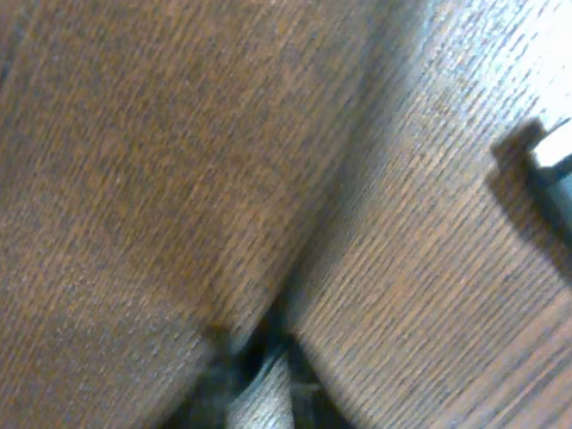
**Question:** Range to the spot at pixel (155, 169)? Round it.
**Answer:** 3 inches

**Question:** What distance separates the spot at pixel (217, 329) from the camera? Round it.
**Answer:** 4 inches

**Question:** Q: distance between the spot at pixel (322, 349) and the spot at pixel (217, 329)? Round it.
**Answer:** 1 inch

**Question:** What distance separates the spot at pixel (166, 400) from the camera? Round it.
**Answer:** 4 inches

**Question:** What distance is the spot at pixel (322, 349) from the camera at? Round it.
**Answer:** 4 inches

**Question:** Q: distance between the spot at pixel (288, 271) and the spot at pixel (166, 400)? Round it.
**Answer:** 2 inches

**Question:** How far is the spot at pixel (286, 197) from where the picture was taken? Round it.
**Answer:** 3 inches

